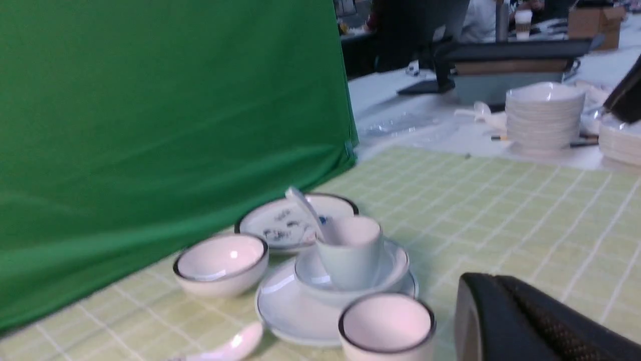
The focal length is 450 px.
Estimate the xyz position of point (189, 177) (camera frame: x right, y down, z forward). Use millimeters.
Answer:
(-203, -13, 692)

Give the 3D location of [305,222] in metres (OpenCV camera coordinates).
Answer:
(-0.026, 0.057, 0.704)

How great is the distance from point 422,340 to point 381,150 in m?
0.70

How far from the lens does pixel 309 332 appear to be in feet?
1.51

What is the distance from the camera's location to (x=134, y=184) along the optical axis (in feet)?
2.08

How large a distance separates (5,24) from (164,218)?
1.010 feet

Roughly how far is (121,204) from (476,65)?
1.00m

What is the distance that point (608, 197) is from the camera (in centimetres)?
66.7

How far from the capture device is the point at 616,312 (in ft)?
1.45

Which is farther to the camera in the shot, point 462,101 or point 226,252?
point 462,101

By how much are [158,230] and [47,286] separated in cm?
15.4

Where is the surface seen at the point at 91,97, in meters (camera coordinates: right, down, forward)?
(-0.292, -0.113, 0.577)

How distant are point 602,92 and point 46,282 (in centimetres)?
117.9

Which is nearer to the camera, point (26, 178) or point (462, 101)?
point (26, 178)

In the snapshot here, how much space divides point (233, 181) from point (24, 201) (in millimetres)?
293

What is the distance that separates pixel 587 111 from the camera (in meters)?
1.02

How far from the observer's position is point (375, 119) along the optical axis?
126.4 cm

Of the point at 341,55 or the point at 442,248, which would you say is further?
the point at 341,55

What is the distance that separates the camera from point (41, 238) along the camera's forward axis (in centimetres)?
56.2

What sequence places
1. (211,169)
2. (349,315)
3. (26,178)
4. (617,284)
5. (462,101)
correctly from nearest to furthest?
(349,315)
(617,284)
(26,178)
(211,169)
(462,101)

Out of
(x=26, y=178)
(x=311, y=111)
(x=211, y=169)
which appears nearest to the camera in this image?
(x=26, y=178)

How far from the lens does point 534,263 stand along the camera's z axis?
53.6cm

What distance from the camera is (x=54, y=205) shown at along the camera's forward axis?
0.57m
